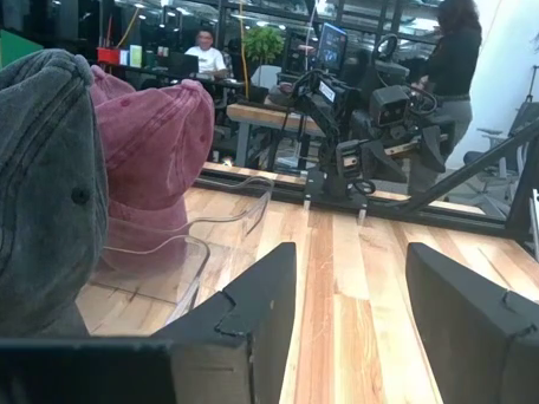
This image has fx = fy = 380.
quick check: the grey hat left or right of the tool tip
left

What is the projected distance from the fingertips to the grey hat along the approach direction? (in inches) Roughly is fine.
about 4 inches

